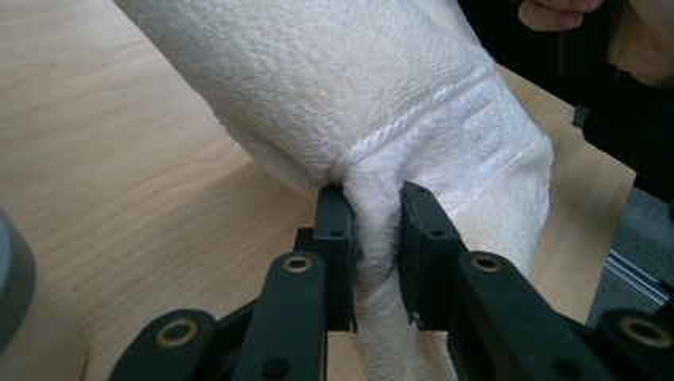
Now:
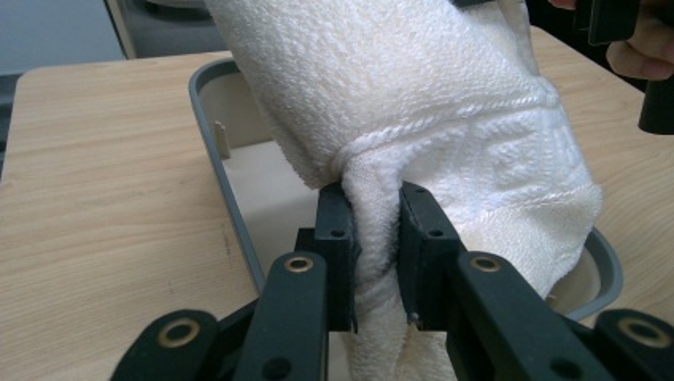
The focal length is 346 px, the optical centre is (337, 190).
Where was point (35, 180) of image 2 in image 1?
out of view
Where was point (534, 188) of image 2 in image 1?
moved
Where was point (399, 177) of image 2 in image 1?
moved
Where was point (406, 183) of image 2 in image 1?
moved
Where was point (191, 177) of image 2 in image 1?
out of view
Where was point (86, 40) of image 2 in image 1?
out of view
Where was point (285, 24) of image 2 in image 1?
moved
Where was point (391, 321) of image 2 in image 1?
moved
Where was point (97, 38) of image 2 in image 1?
out of view
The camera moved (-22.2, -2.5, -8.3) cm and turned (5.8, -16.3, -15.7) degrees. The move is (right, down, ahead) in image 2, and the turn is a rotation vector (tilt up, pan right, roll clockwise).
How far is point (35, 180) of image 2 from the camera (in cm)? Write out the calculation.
Match in image 1: out of view, so can't triangulate
Estimated depth ≈ 27.7 cm
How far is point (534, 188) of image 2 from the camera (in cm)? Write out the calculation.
Match in image 1: it moved, so can't triangulate
Estimated depth ≈ 13.1 cm
